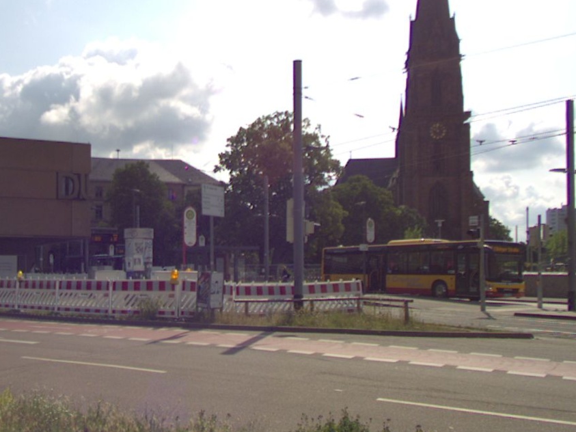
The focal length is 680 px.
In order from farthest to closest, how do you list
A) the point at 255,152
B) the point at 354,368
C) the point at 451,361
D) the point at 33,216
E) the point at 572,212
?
the point at 255,152
the point at 33,216
the point at 572,212
the point at 451,361
the point at 354,368

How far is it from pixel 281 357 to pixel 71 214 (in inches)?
941

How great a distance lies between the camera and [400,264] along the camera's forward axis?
125 feet

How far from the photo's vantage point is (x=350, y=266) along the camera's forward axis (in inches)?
1582

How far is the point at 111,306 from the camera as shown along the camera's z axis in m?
17.7

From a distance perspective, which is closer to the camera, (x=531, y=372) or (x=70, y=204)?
(x=531, y=372)

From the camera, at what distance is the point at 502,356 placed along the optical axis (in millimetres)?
12593

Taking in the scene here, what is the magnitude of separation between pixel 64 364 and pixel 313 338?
5884mm

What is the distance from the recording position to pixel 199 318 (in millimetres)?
16853

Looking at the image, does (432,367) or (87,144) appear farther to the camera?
(87,144)

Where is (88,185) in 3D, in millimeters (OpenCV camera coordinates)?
(-10119, -1577, 33780)

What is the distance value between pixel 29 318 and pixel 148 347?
8.23 metres

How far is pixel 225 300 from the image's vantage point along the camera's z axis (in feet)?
59.1

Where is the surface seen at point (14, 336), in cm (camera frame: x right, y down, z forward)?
(-592, 255, 1397)

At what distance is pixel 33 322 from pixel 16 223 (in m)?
14.7

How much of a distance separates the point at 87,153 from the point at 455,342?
78.2ft

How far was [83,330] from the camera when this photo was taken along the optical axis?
15510 millimetres

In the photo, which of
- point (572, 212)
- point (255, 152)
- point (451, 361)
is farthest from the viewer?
point (255, 152)

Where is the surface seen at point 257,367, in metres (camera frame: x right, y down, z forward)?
(-0.48, 2.24, 10.45)

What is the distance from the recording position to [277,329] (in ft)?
51.1

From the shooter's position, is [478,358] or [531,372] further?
[478,358]

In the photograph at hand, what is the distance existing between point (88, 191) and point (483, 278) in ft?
62.1

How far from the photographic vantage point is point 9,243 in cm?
3444
